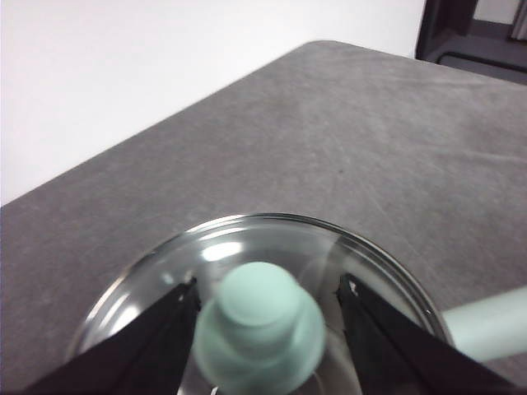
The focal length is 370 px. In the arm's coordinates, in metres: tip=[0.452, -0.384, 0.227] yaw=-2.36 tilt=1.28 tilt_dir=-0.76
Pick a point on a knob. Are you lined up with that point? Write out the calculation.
Knob: at (259, 330)
Where the gripper would land if it went straight down: (270, 278)
Offset right in the image ≈ -0.004 m
Offset up in the image ≈ -0.017 m
Image right, in the arm's axes = (cos(yaw), sin(yaw)) = (cos(-2.36), sin(-2.36)) = (-0.710, -0.704)
Image up, in the arm's axes = (-sin(yaw), cos(yaw)) = (0.704, -0.710)
Move = offset right × image right + offset up × image up = -0.004 × (-0.710, -0.704) + (-0.017) × (0.704, -0.710) = (-0.009, 0.015) m
New position = tip + move = (0.452, -0.384) + (-0.009, 0.015) = (0.443, -0.369) m
Length of the move = √((-0.009)² + 0.015²) = 0.017 m
Lined up (within 0.02 m)? 0.017 < 0.02, so yes
